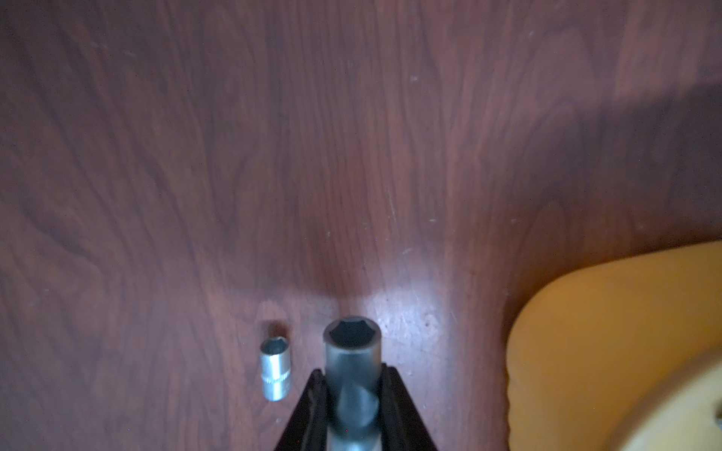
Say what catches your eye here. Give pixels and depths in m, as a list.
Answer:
- dark socket (354,348): 0.077 m
- short socket (275,369): 0.120 m
- storage box (585,331): 0.087 m

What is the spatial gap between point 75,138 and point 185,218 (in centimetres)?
5.3

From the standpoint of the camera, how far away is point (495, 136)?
11.0 cm

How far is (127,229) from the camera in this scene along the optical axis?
0.384 feet

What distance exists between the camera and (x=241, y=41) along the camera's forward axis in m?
0.100

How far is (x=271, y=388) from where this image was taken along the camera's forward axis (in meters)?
0.122

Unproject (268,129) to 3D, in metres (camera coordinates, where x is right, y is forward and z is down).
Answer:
(-0.037, 0.108, -0.040)

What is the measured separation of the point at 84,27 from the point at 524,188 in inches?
7.55

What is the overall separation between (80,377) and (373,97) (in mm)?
202

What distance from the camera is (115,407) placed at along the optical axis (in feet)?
0.458

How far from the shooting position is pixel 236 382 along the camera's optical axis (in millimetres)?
137

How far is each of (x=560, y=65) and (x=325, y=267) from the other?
12.8cm

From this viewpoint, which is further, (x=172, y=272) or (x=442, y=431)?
(x=442, y=431)

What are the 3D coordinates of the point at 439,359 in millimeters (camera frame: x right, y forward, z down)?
(44, 134, 64)

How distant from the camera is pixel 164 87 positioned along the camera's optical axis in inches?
4.09

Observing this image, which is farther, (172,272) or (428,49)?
(172,272)

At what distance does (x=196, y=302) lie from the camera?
0.126 meters
